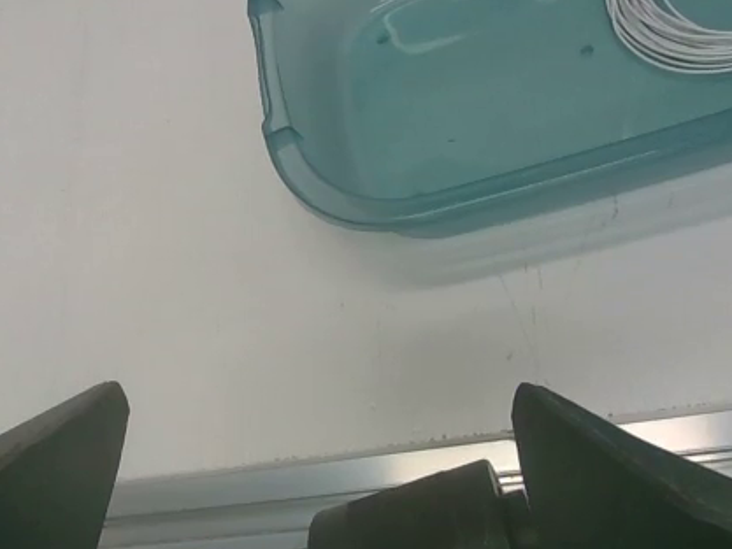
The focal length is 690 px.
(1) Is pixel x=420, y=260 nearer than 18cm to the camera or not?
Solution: no
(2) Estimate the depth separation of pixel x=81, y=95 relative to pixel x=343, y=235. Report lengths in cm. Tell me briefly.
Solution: Around 10.9cm, I think.
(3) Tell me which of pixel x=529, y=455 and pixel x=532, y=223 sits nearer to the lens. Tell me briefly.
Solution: It's pixel x=529, y=455.
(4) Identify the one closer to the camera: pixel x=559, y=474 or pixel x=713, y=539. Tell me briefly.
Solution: Pixel x=713, y=539, I think.
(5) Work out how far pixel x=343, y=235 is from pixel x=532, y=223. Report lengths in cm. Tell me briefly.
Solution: Approximately 11.6cm.
